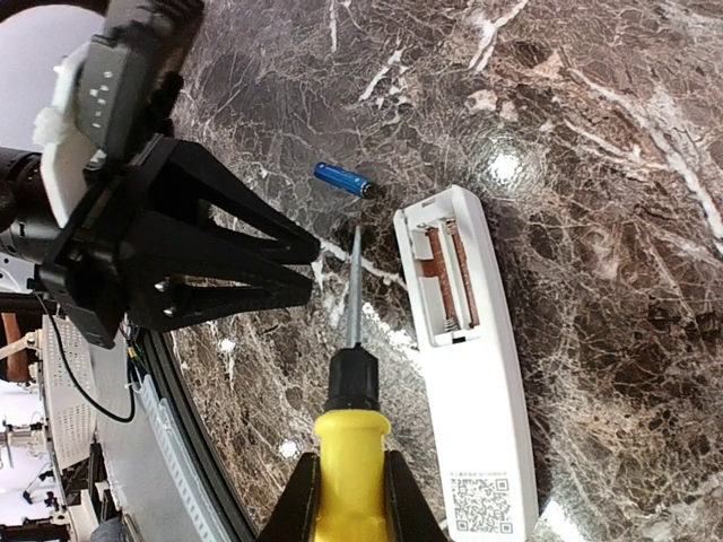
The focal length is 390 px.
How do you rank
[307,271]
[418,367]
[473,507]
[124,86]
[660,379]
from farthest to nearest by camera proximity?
[307,271] → [418,367] → [473,507] → [660,379] → [124,86]

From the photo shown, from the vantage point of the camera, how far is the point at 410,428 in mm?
177

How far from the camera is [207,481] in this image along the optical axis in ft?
1.04

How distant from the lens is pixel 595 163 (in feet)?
0.42

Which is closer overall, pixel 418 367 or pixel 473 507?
pixel 473 507

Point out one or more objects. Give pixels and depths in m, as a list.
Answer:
- screwdriver (353, 435): 0.084 m

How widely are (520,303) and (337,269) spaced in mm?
105

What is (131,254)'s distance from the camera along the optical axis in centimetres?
12.2

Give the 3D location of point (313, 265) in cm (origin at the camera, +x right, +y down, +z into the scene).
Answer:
(-2.2, -0.4, 23.0)

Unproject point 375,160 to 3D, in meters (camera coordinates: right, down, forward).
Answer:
(0.013, -0.060, 0.203)

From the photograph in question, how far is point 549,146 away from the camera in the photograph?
5.54 inches

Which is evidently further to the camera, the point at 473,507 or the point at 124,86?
the point at 473,507

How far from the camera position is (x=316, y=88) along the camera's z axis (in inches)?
9.52

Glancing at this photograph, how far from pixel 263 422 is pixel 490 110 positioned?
241mm

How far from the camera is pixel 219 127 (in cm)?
33.3

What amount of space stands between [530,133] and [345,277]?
0.397 ft

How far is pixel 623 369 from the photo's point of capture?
11.6 cm

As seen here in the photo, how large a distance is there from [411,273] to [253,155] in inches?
7.36
